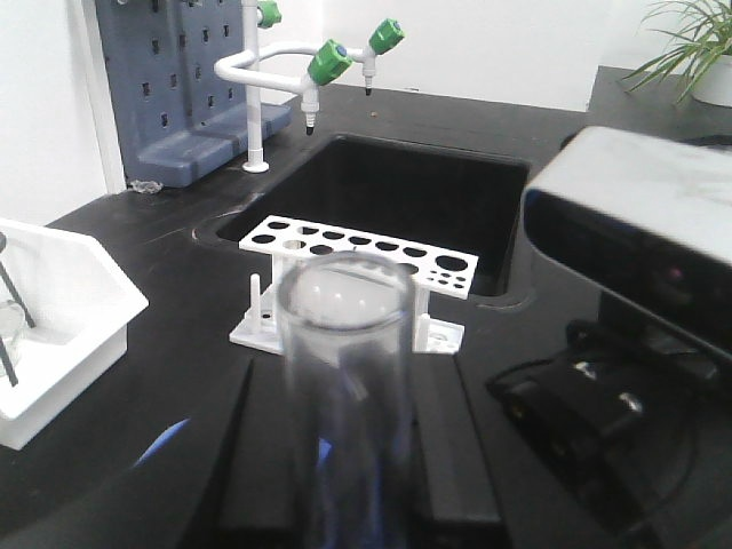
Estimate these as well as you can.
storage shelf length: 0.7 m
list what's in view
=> A clear cylindrical container in the gripper, a white rack with holes, a black sink, white taps with green knobs, a blue-grey pegboard, a white tray, a plant, and a white and black device on the right.
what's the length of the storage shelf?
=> The storage shelf is 0.7 m long.
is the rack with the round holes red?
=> No, it's white.
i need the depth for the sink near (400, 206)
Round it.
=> 1.17 m.
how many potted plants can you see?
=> There is one, at the top right.
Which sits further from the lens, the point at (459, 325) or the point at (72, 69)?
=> The point at (72, 69).
